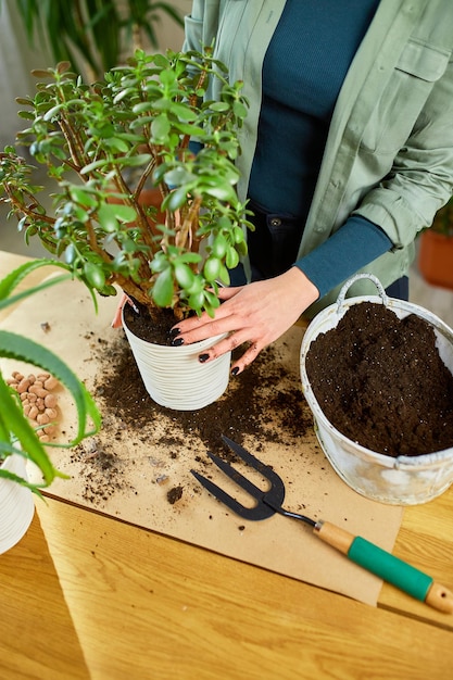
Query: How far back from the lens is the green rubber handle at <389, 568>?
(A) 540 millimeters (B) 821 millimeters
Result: (B) 821 millimeters
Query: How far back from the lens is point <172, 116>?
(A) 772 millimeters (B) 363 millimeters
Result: (A) 772 millimeters
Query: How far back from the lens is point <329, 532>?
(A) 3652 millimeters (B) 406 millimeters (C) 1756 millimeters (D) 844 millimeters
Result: (D) 844 millimeters
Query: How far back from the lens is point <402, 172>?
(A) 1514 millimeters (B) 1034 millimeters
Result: (B) 1034 millimeters
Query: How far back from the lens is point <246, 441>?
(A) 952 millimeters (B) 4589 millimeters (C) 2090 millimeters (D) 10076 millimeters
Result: (A) 952 millimeters
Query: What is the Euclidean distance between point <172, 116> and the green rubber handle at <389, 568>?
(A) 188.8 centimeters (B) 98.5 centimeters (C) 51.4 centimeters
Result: (C) 51.4 centimeters
